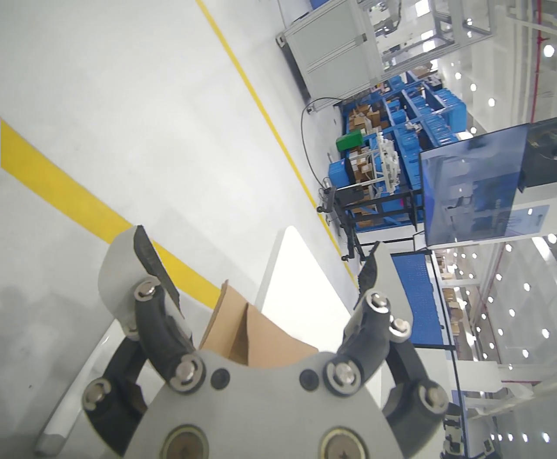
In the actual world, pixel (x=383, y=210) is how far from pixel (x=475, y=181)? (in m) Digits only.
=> 1.056
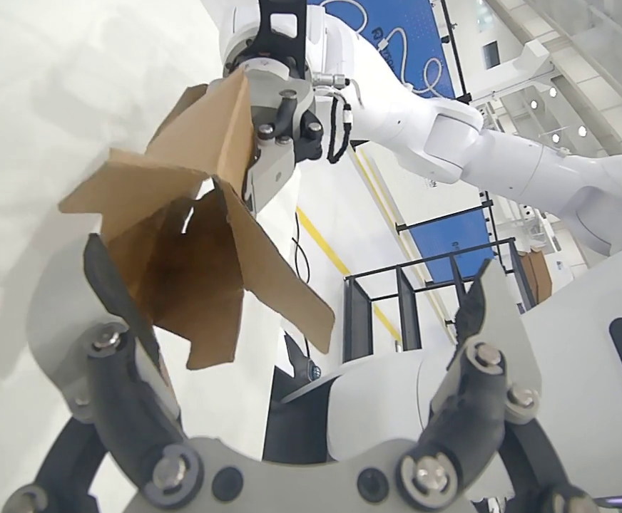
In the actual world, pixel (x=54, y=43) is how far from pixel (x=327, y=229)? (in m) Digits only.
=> 2.102
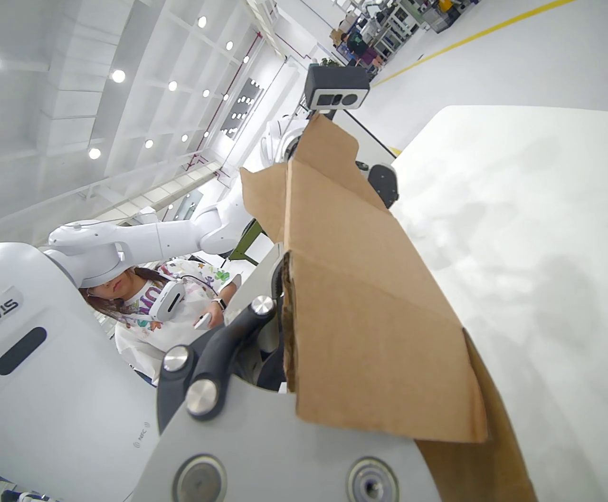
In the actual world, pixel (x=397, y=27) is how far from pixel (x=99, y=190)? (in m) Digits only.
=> 5.737
